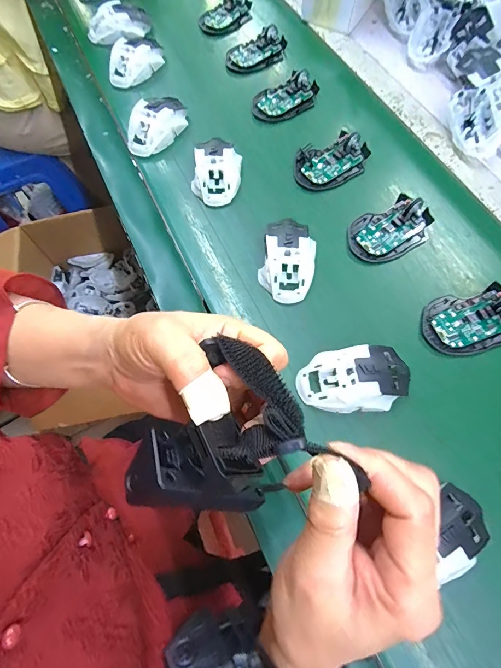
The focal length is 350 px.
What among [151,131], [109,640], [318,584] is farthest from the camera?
[151,131]

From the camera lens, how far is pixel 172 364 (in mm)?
171

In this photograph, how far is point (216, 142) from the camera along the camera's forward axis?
48.6cm

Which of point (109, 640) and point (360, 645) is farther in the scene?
point (109, 640)

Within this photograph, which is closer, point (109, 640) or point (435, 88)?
point (109, 640)

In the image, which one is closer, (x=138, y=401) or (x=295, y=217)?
(x=138, y=401)

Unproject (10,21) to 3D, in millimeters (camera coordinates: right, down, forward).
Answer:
(-477, -621, 700)

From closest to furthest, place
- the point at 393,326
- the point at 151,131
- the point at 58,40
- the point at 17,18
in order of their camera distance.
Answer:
the point at 393,326, the point at 151,131, the point at 58,40, the point at 17,18

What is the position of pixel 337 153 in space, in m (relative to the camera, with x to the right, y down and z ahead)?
(0.123, -0.257, 0.502)

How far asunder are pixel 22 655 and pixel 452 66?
2.697 ft

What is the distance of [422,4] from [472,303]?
0.59m

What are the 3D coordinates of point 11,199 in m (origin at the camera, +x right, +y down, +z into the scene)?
(-0.881, -0.498, 1.300)

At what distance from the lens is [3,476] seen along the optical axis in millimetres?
206

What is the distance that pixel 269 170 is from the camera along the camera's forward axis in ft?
1.66

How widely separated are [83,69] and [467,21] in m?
0.63

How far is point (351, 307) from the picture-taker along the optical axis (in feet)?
1.38

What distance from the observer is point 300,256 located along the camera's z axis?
1.362ft

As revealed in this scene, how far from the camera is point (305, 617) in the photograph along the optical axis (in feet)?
0.50

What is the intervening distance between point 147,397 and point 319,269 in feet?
0.94

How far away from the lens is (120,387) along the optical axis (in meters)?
0.22

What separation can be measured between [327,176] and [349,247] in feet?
0.39

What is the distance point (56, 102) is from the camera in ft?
2.70

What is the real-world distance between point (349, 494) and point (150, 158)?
0.53 m
